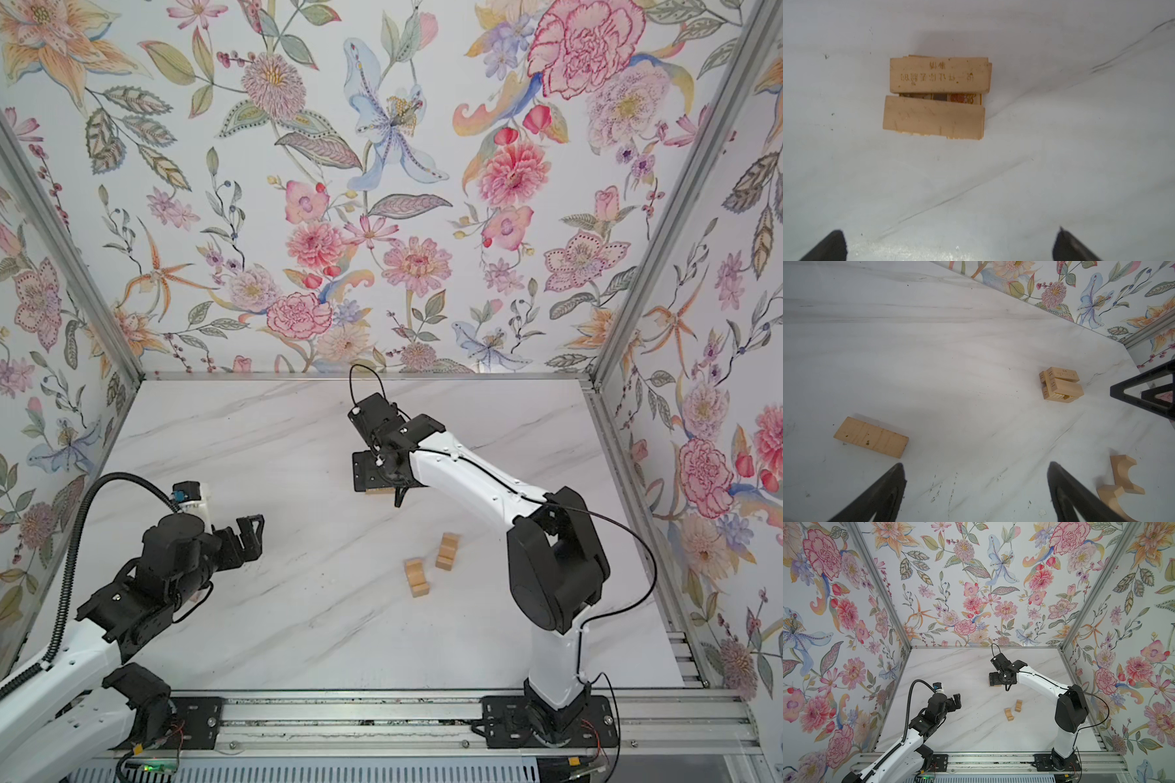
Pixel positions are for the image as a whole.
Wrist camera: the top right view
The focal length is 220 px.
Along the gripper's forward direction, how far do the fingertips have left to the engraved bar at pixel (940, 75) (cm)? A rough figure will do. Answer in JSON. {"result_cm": 10}
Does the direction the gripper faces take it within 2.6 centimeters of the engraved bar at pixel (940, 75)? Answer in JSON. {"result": false}
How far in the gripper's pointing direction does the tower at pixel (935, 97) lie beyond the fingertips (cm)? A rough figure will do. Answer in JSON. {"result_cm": 10}
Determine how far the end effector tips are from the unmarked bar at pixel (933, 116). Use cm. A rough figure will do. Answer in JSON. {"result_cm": 9}
